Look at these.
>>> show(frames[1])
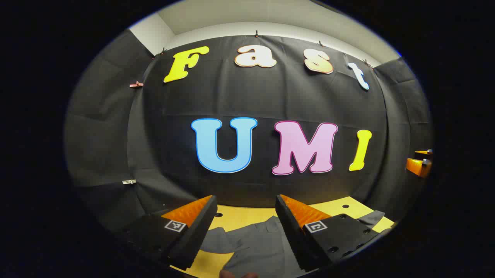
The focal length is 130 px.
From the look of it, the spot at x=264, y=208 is 27.8 in from the camera.
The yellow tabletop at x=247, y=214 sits 25.3 in from the camera.
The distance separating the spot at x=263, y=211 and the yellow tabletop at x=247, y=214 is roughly 4.2 in.
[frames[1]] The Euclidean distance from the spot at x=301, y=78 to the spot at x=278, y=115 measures 11.4 in.
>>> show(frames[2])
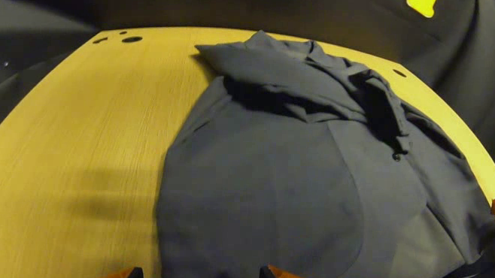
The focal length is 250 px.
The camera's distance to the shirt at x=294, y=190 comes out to 9.0 in.
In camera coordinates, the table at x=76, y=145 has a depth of 8.9 in.
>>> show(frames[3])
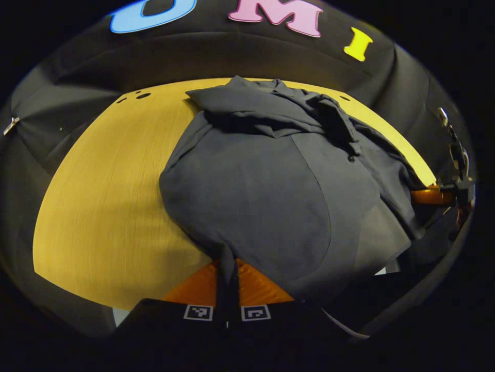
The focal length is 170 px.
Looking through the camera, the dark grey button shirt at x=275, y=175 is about 8.2 in away.
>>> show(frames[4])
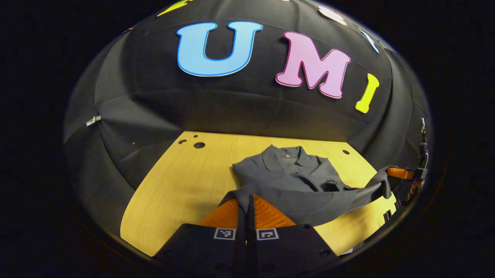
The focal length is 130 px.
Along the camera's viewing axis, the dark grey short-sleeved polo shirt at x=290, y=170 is 17.3 in out.
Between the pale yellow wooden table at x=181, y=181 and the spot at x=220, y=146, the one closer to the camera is the pale yellow wooden table at x=181, y=181.
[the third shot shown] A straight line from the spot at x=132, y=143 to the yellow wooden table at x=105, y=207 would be 6.0 in long.
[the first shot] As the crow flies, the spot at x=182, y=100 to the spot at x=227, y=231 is 32.8 in.
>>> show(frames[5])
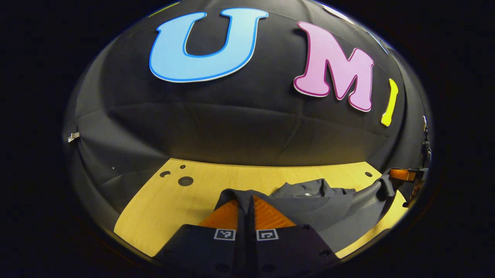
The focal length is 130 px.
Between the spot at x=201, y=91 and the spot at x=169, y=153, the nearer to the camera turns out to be the spot at x=201, y=91.
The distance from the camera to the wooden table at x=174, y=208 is 9.5 in.
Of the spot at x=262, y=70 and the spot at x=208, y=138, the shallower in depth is the spot at x=262, y=70.
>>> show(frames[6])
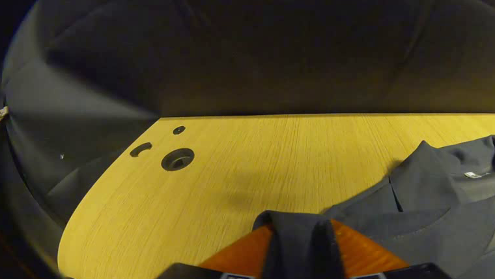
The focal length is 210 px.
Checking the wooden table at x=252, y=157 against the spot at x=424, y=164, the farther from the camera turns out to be the wooden table at x=252, y=157.
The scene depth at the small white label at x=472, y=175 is 5.2 in.
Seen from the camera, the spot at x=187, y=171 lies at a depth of 10.6 in.
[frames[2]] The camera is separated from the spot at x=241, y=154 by 10.1 in.
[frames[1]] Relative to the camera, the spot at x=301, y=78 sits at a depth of 21.5 in.
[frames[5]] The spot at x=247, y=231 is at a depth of 2.7 in.
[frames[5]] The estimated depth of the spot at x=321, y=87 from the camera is 10.5 in.
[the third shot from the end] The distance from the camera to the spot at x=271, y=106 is 20.6 in.
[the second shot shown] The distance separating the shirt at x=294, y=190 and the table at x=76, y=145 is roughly 9.8 in.
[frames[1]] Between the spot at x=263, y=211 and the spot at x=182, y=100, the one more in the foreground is the spot at x=182, y=100.
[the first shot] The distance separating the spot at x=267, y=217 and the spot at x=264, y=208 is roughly 4.2 in.
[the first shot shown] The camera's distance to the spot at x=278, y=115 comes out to 22.7 in.
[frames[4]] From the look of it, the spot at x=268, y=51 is 13.6 in from the camera.
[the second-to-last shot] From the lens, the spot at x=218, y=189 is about 13.7 in away.
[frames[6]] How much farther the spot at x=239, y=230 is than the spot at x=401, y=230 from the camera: 2.3 in.
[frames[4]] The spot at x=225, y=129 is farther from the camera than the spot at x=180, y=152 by 6.4 in.
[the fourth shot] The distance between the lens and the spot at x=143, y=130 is 19.7 in.
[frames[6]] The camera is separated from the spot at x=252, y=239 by 4.5 in.
